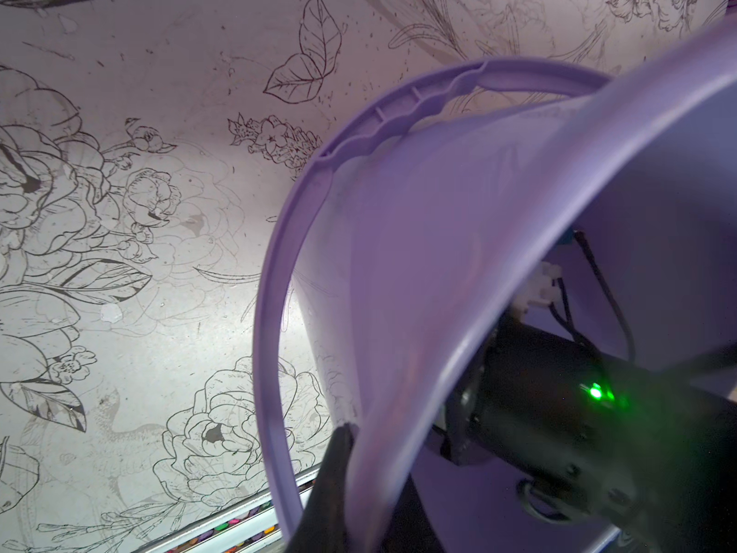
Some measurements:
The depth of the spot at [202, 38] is 6.9 inches.
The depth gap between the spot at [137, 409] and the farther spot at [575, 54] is 3.5 inches.
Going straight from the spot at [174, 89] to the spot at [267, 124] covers 2.1 inches.
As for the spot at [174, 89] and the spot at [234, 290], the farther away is the spot at [234, 290].
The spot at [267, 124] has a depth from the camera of 8.0 inches.
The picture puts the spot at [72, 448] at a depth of 8.0 inches.
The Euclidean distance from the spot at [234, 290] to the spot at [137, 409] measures 3.9 inches.
